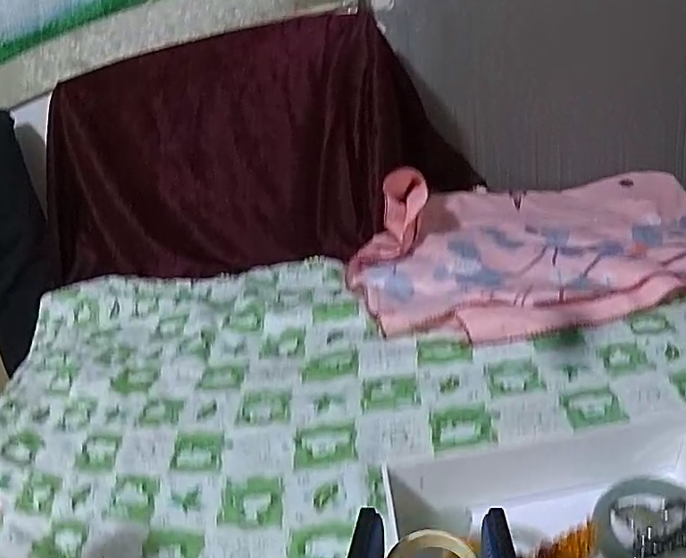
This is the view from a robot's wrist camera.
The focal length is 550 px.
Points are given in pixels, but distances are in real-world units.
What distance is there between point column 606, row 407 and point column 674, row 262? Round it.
Approximately 0.25 m.
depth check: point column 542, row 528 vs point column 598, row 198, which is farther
Point column 598, row 198.
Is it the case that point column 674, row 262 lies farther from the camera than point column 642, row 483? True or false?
True.
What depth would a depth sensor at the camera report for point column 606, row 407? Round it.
Approximately 0.35 m.
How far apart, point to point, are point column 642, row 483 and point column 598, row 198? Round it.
Approximately 0.58 m.
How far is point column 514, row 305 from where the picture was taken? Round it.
Approximately 0.45 m.
